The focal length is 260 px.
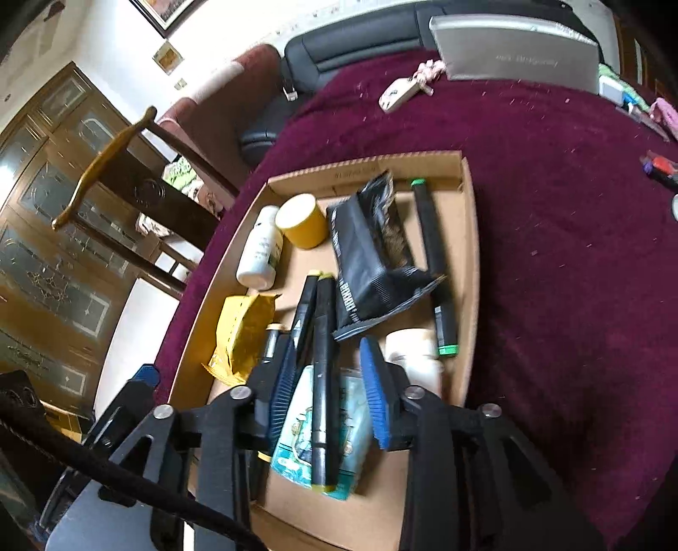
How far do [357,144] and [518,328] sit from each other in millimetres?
260

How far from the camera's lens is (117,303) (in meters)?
2.037

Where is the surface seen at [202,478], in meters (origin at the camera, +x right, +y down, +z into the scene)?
(-0.029, 0.046, 0.042)

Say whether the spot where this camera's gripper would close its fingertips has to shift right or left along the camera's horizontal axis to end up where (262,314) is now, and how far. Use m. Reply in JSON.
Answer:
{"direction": "left", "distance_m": 0.048}

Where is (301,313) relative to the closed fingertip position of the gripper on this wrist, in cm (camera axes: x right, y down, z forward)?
(-1.7, -1.3, 4.3)

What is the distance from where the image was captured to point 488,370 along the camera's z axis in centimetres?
12.2

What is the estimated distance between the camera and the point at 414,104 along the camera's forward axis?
11.06 inches

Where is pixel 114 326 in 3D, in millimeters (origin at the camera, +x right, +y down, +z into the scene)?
(-2172, 502, 1996)

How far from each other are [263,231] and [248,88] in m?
1.358

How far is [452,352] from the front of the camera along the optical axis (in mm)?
128

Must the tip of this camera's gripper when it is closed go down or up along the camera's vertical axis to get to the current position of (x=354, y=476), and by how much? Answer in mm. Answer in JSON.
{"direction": "down", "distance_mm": 71}

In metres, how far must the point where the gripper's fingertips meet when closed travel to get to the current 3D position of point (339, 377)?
0.023

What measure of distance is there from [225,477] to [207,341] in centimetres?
18.2

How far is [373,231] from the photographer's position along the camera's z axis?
0.549ft

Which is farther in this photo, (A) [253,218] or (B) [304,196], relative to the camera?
(A) [253,218]

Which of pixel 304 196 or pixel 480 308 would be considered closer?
pixel 480 308

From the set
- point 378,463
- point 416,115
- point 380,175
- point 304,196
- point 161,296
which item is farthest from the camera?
point 161,296

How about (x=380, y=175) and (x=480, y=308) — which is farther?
(x=380, y=175)

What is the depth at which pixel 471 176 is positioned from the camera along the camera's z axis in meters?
0.192

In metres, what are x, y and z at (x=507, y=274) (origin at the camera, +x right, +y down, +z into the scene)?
(0.120, -0.002, 0.143)

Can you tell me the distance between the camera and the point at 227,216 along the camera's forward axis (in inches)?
12.69

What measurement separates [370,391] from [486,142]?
25.7 cm

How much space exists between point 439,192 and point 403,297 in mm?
112

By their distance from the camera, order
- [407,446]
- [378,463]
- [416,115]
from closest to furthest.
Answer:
[407,446]
[378,463]
[416,115]

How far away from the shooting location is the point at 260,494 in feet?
0.450

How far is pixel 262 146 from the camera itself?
42.85 inches

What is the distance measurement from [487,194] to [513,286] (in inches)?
3.33
